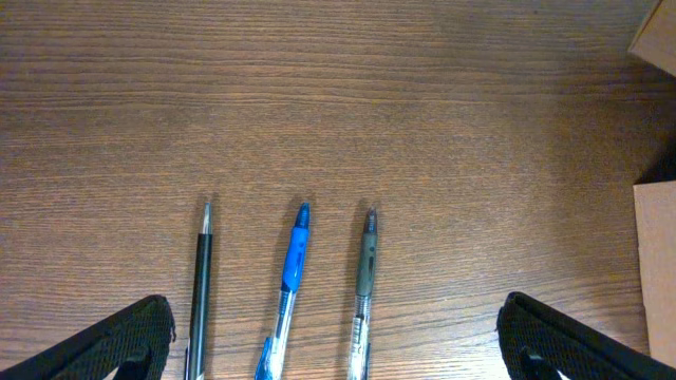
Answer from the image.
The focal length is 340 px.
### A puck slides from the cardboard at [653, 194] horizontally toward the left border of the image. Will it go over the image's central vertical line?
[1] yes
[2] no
1

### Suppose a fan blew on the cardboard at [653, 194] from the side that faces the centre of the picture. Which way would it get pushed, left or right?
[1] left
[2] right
2

